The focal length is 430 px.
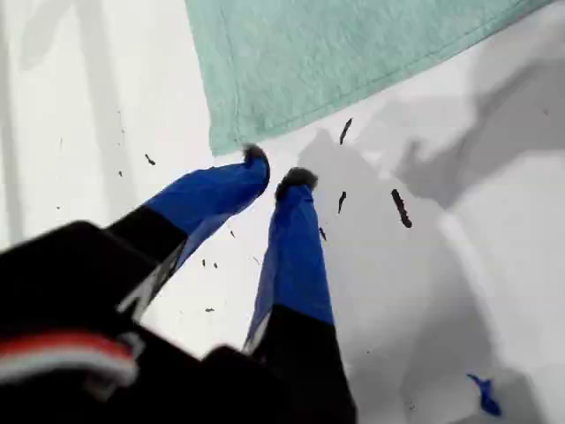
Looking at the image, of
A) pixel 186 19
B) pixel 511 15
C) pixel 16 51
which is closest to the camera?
pixel 511 15

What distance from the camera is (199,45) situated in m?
0.230

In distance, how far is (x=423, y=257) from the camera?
17.3 centimetres

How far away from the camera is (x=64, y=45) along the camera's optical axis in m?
0.316

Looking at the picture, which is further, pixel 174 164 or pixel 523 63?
pixel 174 164

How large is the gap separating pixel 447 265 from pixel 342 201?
0.050 meters

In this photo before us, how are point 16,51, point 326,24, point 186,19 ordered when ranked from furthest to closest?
1. point 16,51
2. point 186,19
3. point 326,24

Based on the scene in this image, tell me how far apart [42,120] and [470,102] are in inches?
12.52

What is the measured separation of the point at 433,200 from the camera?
6.64 inches

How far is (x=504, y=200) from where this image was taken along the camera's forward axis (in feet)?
0.508

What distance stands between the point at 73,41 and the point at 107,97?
59mm

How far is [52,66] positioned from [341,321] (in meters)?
0.287

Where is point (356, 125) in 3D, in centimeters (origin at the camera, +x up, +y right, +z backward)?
(3.7, 3.2, -18.3)

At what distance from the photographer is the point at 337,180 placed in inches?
7.52

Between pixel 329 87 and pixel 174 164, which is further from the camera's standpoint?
pixel 174 164

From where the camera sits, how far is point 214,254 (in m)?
0.238

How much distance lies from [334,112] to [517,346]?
11.5 centimetres

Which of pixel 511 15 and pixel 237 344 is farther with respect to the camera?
pixel 237 344

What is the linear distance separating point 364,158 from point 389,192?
0.059 feet

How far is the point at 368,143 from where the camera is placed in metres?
0.181

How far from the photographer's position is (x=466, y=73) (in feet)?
0.516

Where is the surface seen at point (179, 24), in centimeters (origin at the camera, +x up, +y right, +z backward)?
(10.3, -5.4, -23.8)

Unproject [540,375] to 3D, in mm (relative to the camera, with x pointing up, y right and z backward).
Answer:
(-58, 92, -155)
